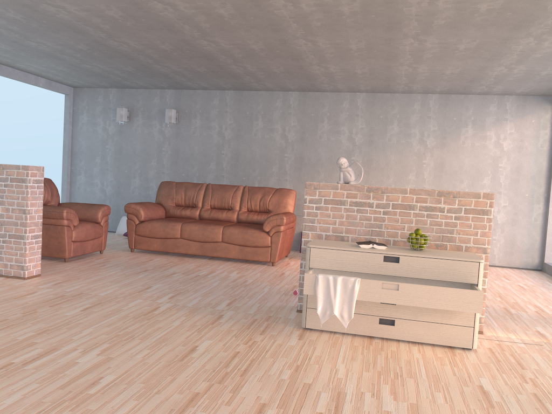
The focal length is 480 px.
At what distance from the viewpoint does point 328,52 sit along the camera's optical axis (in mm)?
5165

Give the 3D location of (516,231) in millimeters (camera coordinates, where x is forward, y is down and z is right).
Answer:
(6866, 352, 3457)

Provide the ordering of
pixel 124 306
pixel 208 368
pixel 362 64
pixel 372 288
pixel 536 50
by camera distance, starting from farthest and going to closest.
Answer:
pixel 362 64, pixel 536 50, pixel 124 306, pixel 372 288, pixel 208 368

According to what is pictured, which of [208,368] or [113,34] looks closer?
[208,368]

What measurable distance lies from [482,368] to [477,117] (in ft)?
16.2

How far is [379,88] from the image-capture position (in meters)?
6.85

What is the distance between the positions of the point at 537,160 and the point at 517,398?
17.1 feet

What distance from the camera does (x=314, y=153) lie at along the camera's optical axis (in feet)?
24.5

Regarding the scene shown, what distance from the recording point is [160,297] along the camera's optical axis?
407 cm

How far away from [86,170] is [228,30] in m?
4.82

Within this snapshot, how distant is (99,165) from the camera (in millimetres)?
8298

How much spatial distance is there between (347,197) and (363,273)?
70cm

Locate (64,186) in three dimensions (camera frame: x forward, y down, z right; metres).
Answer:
(8.36, -0.35, -3.70)

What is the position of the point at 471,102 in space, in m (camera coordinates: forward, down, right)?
(6.94, -1.52, 2.83)

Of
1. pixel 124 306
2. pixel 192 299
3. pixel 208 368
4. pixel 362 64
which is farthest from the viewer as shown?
pixel 362 64

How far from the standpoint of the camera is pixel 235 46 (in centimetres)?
515

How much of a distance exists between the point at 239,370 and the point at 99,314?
1.41 metres

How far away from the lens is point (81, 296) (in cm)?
397

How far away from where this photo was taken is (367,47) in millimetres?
4881

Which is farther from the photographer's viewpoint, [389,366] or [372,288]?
[372,288]

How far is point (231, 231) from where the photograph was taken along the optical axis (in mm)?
5974

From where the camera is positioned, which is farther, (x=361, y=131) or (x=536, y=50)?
(x=361, y=131)

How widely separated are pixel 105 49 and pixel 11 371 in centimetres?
422
